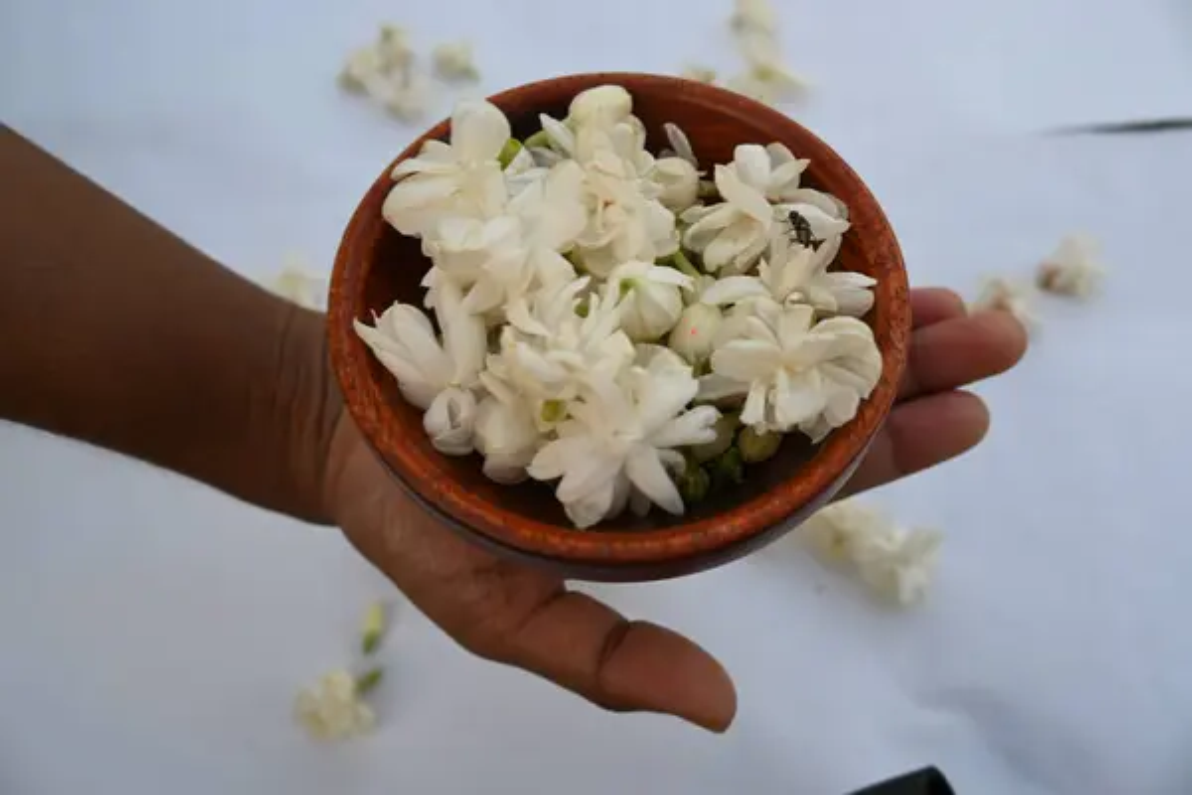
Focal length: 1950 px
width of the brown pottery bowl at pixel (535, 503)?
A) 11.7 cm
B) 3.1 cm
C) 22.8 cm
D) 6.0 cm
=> A
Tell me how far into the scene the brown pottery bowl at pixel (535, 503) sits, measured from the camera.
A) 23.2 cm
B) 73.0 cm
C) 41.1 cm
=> C
